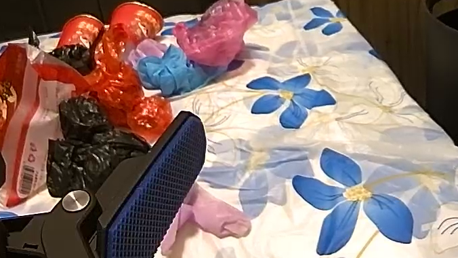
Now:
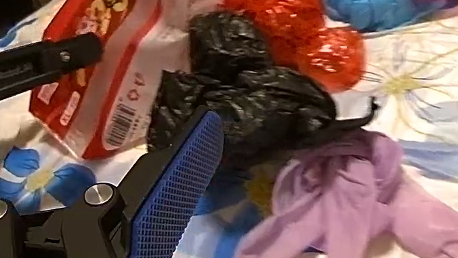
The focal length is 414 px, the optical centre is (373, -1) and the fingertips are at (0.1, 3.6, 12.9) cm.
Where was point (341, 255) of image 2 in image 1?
[166, 237]
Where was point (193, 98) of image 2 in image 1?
[70, 154]
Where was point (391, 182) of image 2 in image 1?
[191, 192]
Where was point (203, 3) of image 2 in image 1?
[64, 91]
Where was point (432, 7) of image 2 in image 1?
[218, 71]
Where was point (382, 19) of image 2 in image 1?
[182, 86]
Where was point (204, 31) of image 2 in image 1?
[68, 112]
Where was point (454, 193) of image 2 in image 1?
[230, 196]
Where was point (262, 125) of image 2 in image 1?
[109, 165]
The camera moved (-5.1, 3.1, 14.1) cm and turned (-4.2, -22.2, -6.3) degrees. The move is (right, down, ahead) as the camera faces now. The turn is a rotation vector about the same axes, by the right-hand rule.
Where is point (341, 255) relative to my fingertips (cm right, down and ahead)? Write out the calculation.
Match in image 1: (166, 237)
Lens distortion: too large to triangulate
Depth ≈ 14.8 cm
Right of the camera ≈ -1.4 cm
Down from the camera ≈ 10.7 cm
From the fingertips = (right, down, depth) - fingertips = (-1.4, 10.7, 14.8) - (0.1, 3.6, 12.9) = (-1.5, 7.1, 1.9) cm
Between the fingers? no
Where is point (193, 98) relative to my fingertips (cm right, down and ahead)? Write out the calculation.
Match in image 1: (70, 154)
Lens distortion: too large to triangulate
Depth ≈ 18.4 cm
Right of the camera ≈ -8.8 cm
Down from the camera ≈ 4.8 cm
From the fingertips = (right, down, depth) - fingertips = (-8.8, 4.8, 18.4) - (0.1, 3.6, 12.9) = (-8.9, 1.2, 5.5) cm
Between the fingers? no
